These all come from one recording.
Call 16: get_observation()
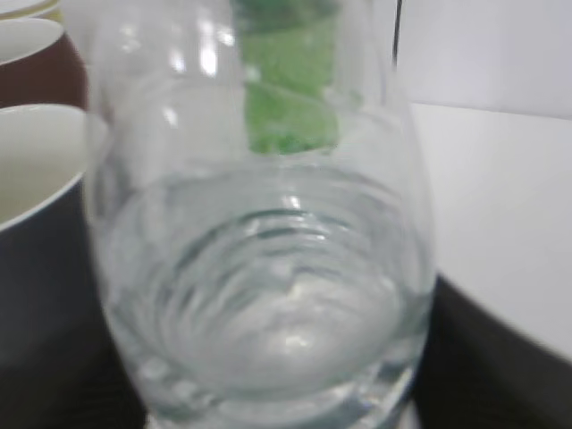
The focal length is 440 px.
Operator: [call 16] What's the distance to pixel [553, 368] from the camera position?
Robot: Looking through the camera, pixel [553, 368] is about 6.8 centimetres away.
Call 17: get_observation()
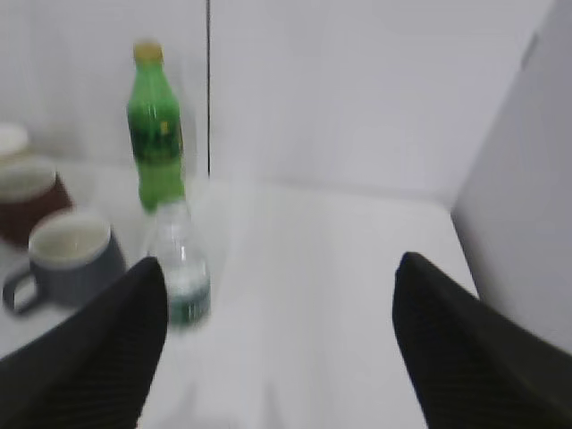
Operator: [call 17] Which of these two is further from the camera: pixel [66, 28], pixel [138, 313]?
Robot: Comparing pixel [138, 313] and pixel [66, 28], the more distant object is pixel [66, 28].
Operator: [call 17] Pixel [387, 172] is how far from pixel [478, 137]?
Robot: The estimated distance from pixel [387, 172] to pixel [478, 137] is 12.7 centimetres.
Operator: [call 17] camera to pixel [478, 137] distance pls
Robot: The picture puts pixel [478, 137] at a depth of 59.8 centimetres.
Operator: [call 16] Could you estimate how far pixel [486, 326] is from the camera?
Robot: Relative to the camera, pixel [486, 326] sits at a depth of 8.2 centimetres.
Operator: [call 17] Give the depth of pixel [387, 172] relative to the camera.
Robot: The distance from the camera to pixel [387, 172] is 63.9 centimetres.
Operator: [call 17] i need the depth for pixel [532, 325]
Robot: From the lens, pixel [532, 325] is about 48.8 centimetres away.
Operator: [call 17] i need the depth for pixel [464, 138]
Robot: Pixel [464, 138] sits 60.0 centimetres from the camera.
